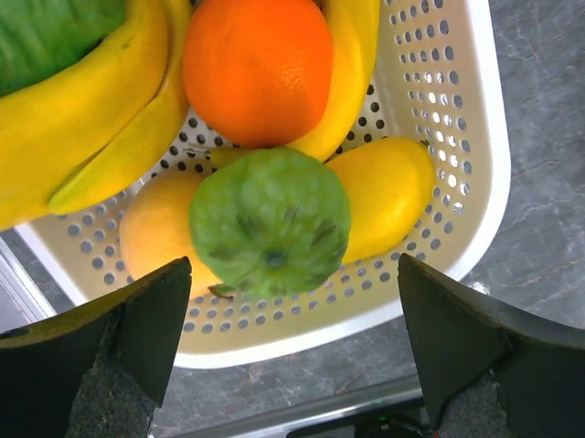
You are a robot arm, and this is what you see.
From the camera, how far is the white perforated basket at [475, 138]?
A: 0.079 meters B: 0.171 meters
Answer: B
How far does the green knobbly fruit at [269, 219] lie from the point of view of this shot?
A: 0.290 meters B: 0.137 meters C: 0.611 meters D: 0.065 meters
Answer: B
Say which is nearer to the lens: the point at [516, 187] or the point at [452, 245].
A: the point at [516, 187] B: the point at [452, 245]
Answer: B
Looking at this photo, what's the depth of the point at [38, 72]?
A: 0.140 meters B: 0.100 meters
Answer: A
How far does the camera sit from the point at [410, 329]?
A: 0.133 meters B: 0.489 meters C: 0.255 meters D: 0.937 meters
Answer: A
How far is the white perforated basket at [475, 138] to the green knobbly fruit at [269, 219]?
A: 0.055 meters B: 0.027 meters C: 0.109 meters
Answer: C
depth from camera for the point at [289, 128]
A: 0.333 meters B: 0.165 meters
Answer: B
Calculate the distance from the point at [452, 245] to the point at [38, 72].
A: 0.434 meters B: 0.206 meters
Answer: B
